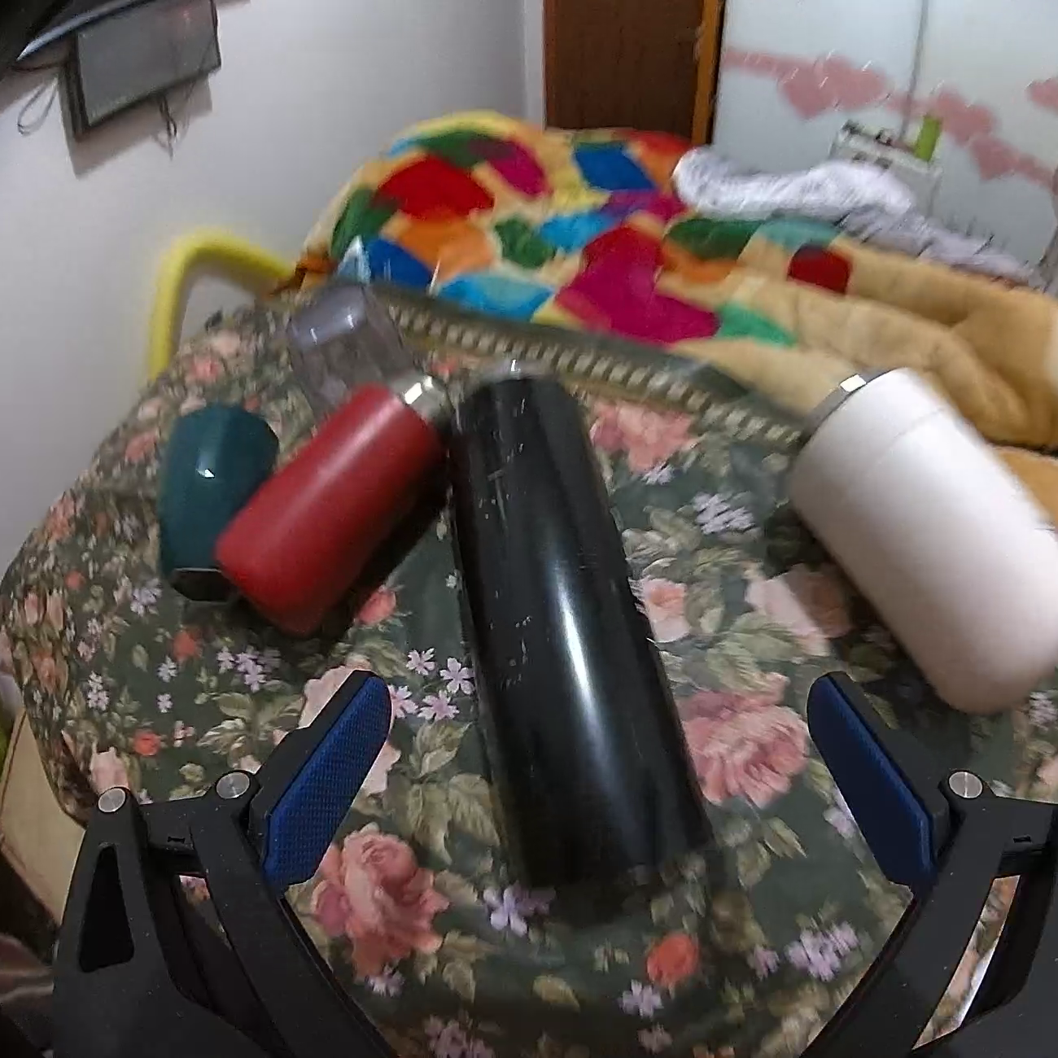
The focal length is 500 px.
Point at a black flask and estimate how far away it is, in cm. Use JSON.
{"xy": [568, 618], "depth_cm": 14.9}
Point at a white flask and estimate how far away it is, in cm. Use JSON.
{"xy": [938, 530], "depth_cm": 15.2}
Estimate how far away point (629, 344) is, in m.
0.43
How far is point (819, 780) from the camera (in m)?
0.17
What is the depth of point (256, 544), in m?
0.17
